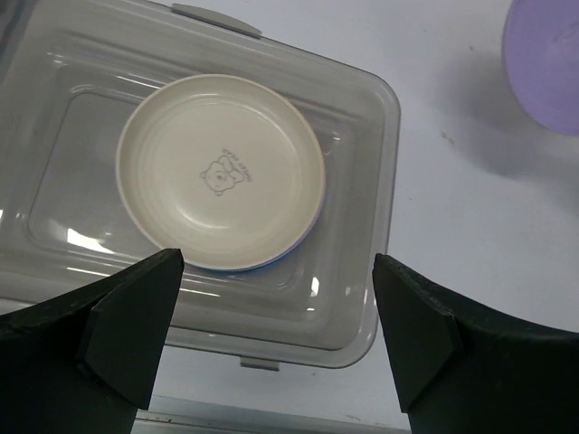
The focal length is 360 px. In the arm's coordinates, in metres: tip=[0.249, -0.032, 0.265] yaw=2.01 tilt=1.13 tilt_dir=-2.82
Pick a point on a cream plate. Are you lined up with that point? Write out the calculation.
Cream plate: at (221, 171)
Going straight down, the gripper lands at: (226, 287)
Gap right in the image ≈ -0.015 m
Gap up in the image ≈ 0.115 m
Image right, in the arm's axes = (cos(yaw), sin(yaw)) = (cos(2.01), sin(2.01)) = (-0.425, 0.905)
Image up, in the arm's axes = (-sin(yaw), cos(yaw)) = (-0.905, -0.425)
Move = gap right × image right + gap up × image up = -0.015 × (-0.425, 0.905) + 0.115 × (-0.905, -0.425) = (-0.098, -0.062) m
Target = tip + move = (0.249, -0.032) + (-0.098, -0.062) = (0.151, -0.094) m
Length of the move = √((-0.098)² + (-0.062)²) = 0.116 m
Lined up (within 0.02 m)? 0.116 ≥ 0.02, so no
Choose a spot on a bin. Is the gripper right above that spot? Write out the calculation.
Bin: at (380, 171)
Going straight down, the gripper lands at: (226, 287)
Gap right in the image ≈ 0.146 m
Gap up in the image ≈ 0.118 m
Image right, in the arm's axes = (cos(yaw), sin(yaw)) = (cos(2.01), sin(2.01)) = (-0.425, 0.905)
Image up, in the arm's axes = (-sin(yaw), cos(yaw)) = (-0.905, -0.425)
Move = gap right × image right + gap up × image up = 0.146 × (-0.425, 0.905) + 0.118 × (-0.905, -0.425) = (-0.169, 0.082) m
Target = tip + move = (0.249, -0.032) + (-0.169, 0.082) = (0.080, 0.050) m
Length of the move = √((-0.169)² + 0.082²) = 0.188 m
Lined up (within 0.02 m)? 0.188 ≥ 0.02, so no
